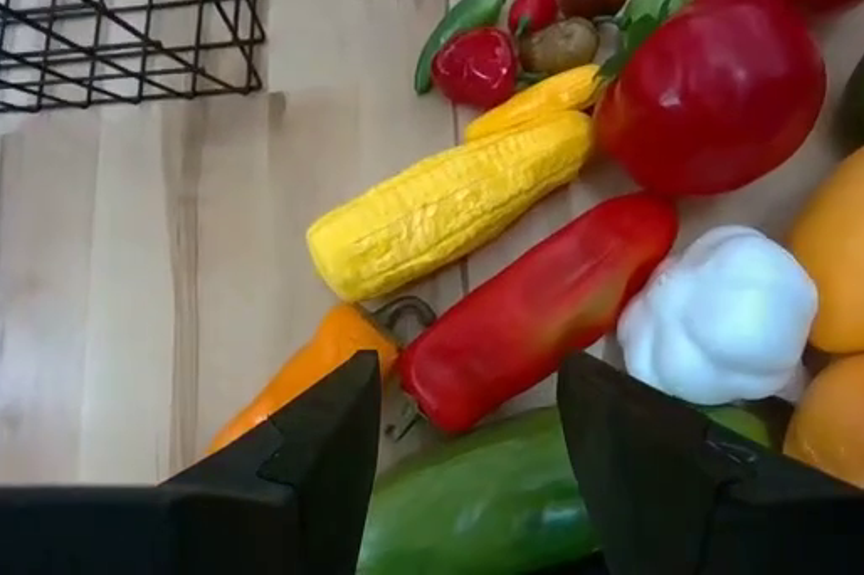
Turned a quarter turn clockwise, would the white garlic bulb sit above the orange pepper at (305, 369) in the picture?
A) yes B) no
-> B) no
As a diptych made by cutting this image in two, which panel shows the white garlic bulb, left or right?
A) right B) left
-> A) right
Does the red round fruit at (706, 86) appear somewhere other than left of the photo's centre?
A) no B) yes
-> B) yes
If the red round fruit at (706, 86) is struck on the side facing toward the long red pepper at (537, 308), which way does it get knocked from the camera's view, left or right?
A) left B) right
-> B) right
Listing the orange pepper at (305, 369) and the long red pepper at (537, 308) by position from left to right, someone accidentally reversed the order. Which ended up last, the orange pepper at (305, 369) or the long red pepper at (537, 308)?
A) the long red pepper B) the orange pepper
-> B) the orange pepper
